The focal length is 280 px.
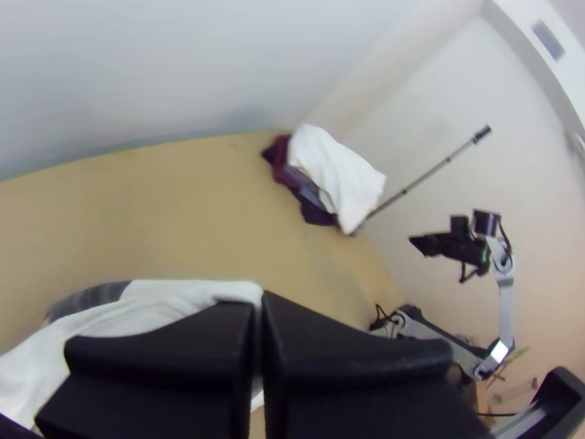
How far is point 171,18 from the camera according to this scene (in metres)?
0.35

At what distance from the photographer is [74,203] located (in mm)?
381

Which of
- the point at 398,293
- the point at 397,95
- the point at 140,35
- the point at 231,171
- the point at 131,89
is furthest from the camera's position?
the point at 397,95

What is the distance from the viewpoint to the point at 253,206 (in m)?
0.67

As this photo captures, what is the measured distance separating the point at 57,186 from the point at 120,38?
0.28 metres

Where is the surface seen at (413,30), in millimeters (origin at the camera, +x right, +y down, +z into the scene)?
(586, -858, 989)

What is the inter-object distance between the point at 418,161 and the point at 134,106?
6.303 feet

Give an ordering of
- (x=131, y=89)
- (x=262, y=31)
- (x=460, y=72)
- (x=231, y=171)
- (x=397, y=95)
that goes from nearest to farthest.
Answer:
(x=131, y=89)
(x=262, y=31)
(x=231, y=171)
(x=460, y=72)
(x=397, y=95)

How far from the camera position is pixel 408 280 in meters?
2.34

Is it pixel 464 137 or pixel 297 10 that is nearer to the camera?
pixel 297 10

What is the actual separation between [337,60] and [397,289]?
83.1cm

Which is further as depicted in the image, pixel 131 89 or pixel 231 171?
pixel 231 171

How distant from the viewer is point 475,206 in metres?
1.74

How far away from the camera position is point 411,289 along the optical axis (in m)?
2.34

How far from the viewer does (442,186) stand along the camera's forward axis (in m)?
1.84

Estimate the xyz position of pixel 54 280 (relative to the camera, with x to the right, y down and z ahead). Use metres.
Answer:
(-0.355, 0.093, 0.302)

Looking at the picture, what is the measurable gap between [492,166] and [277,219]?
1718 millimetres

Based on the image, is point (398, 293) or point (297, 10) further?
point (398, 293)

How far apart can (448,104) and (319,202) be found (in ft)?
4.88

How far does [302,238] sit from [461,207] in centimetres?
165.4

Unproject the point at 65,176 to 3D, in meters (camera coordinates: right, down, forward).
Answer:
(-0.413, -0.084, 0.388)

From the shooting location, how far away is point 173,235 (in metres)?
0.49

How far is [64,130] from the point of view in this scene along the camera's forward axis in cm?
37.4
